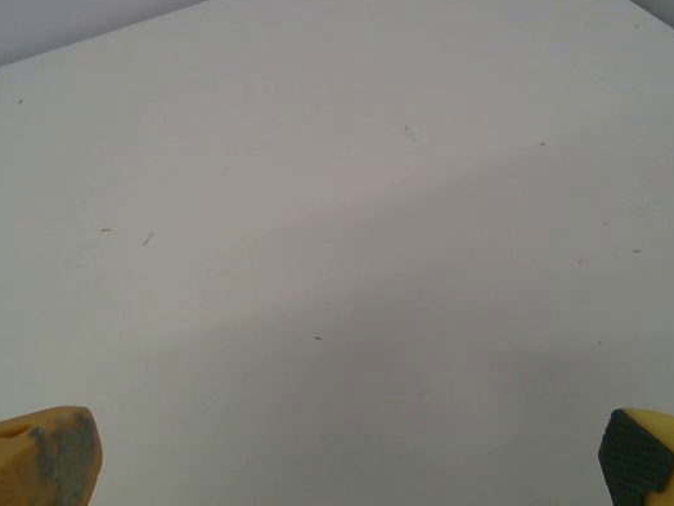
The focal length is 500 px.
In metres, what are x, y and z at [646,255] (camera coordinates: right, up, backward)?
(0.115, -0.001, -0.183)

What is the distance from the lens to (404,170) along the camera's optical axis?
0.236m

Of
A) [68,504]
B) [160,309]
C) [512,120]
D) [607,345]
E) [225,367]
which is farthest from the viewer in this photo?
[512,120]

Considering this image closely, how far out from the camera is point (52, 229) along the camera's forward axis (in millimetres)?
258

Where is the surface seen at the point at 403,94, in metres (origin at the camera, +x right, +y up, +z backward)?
(0.036, 0.087, -0.273)

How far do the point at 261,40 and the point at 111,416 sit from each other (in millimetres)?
260

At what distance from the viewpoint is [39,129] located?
1.060 feet

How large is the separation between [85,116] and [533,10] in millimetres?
289

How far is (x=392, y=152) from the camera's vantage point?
24.5cm

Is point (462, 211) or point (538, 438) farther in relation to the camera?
point (462, 211)

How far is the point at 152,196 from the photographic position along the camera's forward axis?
10.22 inches

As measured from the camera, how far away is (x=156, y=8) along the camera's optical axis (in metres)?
0.402

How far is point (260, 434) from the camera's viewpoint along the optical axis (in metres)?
0.170

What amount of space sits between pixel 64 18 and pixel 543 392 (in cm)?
42.9

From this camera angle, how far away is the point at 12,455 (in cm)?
7.4

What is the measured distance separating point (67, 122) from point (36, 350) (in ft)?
0.569

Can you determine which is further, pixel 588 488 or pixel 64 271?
pixel 64 271

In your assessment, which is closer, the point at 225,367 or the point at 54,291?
the point at 225,367

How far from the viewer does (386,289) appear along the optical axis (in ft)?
0.645

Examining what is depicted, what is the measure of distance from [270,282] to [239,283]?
0.014 metres

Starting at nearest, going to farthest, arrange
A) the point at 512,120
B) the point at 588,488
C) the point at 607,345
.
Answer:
the point at 588,488 < the point at 607,345 < the point at 512,120

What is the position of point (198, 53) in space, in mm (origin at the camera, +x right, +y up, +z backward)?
(-96, 138, -347)

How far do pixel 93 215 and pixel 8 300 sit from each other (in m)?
0.055
